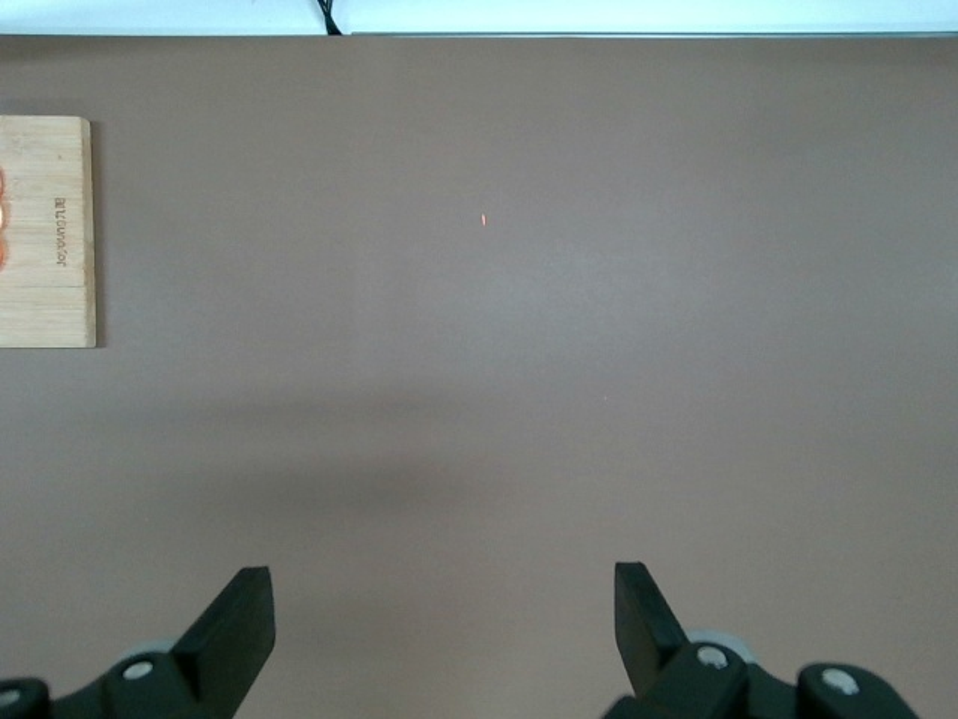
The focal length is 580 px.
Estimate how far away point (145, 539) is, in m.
0.625
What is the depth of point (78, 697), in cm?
10.5
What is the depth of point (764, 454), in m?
0.632
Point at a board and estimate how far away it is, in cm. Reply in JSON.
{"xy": [48, 288], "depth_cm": 59.8}
